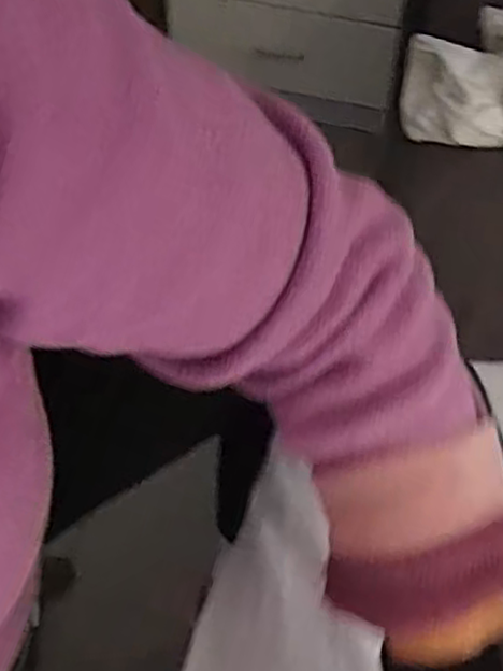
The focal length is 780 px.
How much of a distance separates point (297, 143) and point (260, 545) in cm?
31.7

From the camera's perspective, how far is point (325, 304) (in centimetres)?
28.6

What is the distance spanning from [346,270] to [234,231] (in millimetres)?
52

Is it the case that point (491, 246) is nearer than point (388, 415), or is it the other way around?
point (388, 415)

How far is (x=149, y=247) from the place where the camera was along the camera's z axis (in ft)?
0.772

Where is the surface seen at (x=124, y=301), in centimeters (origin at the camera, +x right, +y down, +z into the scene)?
(-3.9, -1.1, 24.5)

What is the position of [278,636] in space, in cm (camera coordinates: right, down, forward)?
(1.8, 17.4, 48.2)

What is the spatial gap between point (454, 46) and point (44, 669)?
0.846 metres

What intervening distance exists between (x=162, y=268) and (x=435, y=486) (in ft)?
0.448

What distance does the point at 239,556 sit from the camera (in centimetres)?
52.9

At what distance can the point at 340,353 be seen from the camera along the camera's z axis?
29.7cm

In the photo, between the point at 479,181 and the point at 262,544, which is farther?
the point at 479,181

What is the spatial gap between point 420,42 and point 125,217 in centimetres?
63.3

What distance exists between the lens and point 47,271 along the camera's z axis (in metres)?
0.222

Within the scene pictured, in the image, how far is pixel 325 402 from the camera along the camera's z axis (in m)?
0.307

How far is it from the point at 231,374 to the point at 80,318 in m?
0.071

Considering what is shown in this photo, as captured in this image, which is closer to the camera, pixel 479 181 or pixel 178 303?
pixel 178 303

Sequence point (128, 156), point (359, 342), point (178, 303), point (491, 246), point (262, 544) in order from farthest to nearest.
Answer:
point (491, 246), point (262, 544), point (359, 342), point (178, 303), point (128, 156)

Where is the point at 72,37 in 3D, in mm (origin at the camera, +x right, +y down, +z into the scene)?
(-47, -79, 202)

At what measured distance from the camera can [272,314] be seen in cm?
27.7

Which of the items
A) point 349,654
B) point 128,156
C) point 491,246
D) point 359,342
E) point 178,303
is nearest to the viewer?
point 128,156

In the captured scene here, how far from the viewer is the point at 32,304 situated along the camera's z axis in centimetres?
23.2

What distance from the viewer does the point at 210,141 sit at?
0.248m
